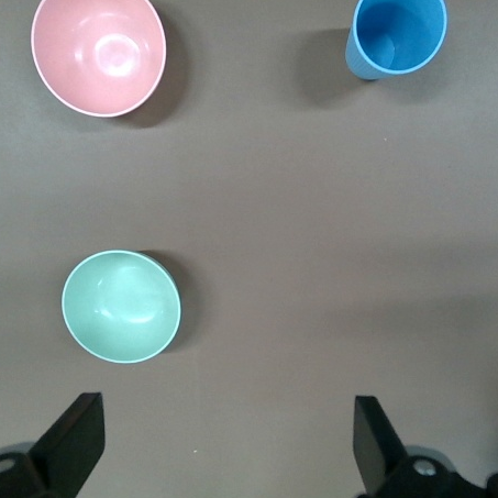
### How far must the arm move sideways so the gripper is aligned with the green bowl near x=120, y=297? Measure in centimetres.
left by 16.1

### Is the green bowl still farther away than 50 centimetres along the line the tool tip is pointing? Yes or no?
no

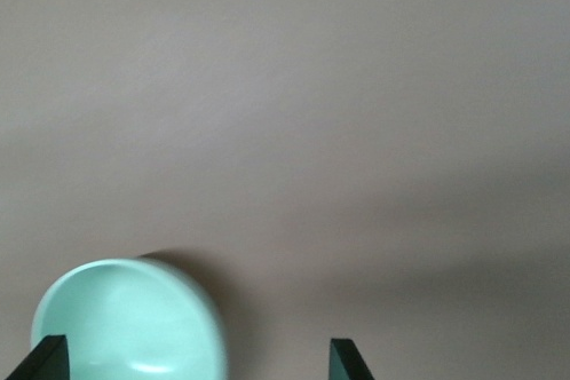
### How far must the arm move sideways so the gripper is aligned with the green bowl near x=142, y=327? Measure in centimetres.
left by 5.6

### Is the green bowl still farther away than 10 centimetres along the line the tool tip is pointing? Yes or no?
yes

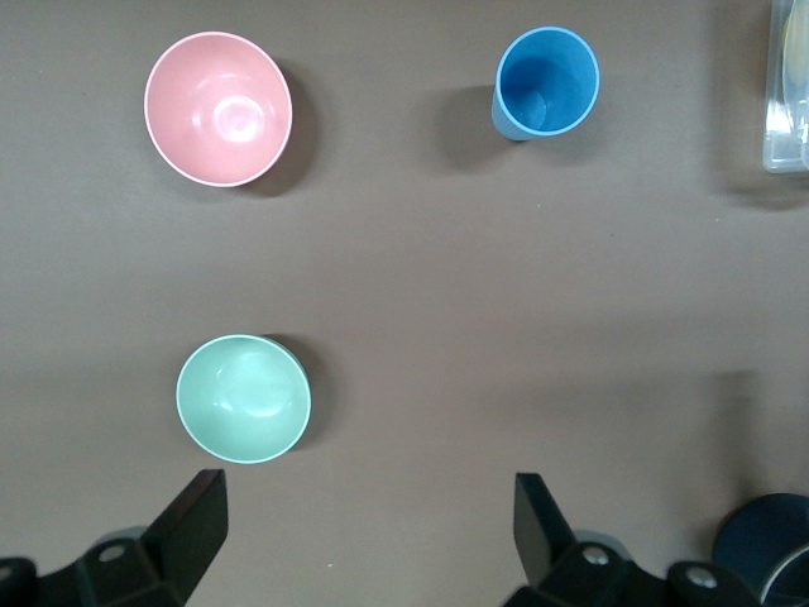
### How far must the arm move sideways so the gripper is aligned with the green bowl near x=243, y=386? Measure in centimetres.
left by 16.6

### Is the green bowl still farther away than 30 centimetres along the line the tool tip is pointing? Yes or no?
yes

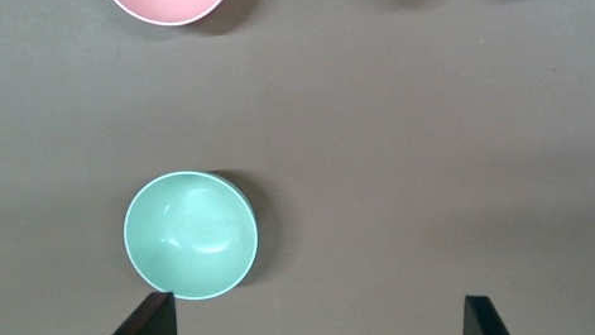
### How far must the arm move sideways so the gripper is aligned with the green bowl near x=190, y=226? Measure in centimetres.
left by 17.0

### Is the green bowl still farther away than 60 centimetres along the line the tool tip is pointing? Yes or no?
no

